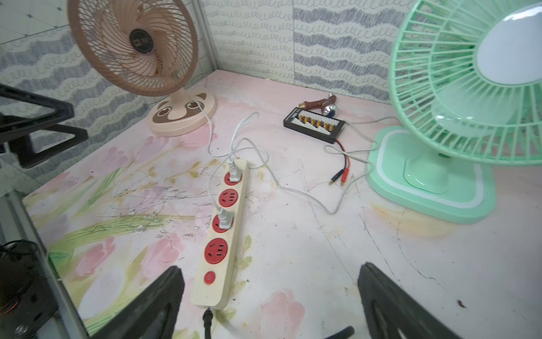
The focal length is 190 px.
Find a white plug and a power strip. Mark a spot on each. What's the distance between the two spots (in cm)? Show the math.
White plug: pixel (236, 173), depth ~ 36.4 cm
Power strip: pixel (215, 269), depth ~ 27.9 cm
Offset across the image ~ 12.9 cm
Depth offset = 36.4 - 27.9 = 8.5 cm
Distance = sqrt(offset across the image**2 + depth offset**2) = sqrt(12.9**2 + 8.5**2) = 15.4 cm
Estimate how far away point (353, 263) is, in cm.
28.8
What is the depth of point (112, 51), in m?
0.410
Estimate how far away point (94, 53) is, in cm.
40.2
